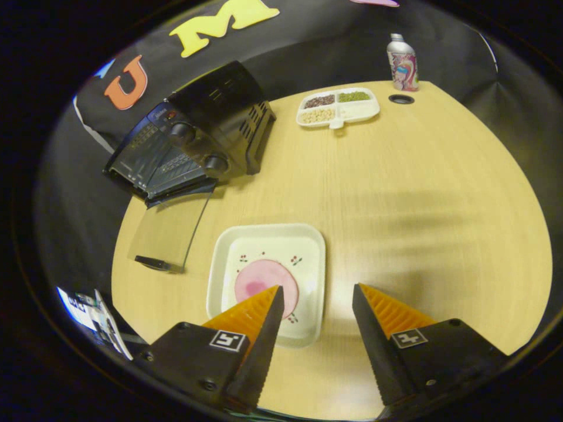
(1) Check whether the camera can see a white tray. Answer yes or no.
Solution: yes
